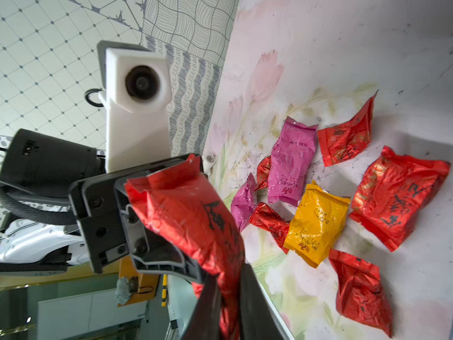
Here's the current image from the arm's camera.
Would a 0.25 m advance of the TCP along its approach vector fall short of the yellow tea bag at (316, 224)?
no

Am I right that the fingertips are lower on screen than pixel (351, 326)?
no

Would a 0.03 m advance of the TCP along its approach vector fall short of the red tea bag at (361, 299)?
yes

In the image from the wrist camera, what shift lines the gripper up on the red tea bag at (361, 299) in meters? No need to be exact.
0.15 m to the right and 0.13 m down

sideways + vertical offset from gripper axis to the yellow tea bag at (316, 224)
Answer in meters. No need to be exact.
0.12 m to the right and 0.10 m down

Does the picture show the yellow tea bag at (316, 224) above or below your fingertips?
above

